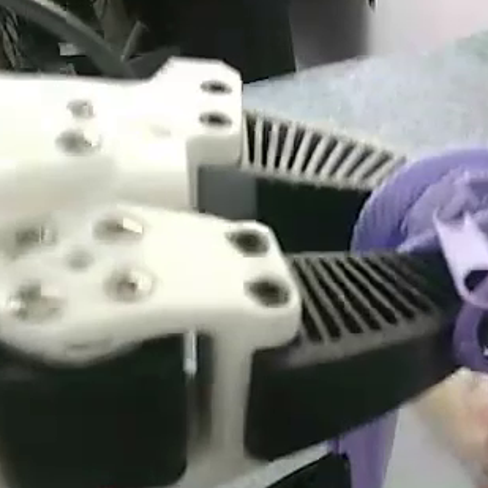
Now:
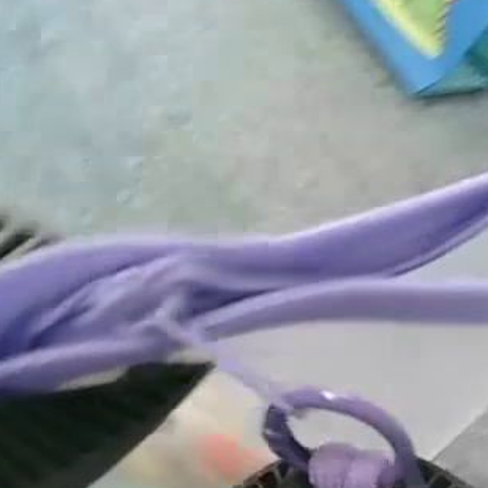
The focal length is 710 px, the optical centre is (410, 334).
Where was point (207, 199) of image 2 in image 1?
hidden
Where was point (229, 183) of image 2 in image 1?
hidden
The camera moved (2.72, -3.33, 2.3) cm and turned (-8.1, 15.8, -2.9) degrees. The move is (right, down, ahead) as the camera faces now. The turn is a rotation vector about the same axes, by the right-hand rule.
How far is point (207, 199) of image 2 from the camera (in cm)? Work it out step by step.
Match in image 1: hidden, so can't triangulate
Estimated depth ≈ 40.7 cm
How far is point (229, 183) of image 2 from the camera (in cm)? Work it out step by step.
Match in image 1: hidden, so can't triangulate
Estimated depth ≈ 41.7 cm
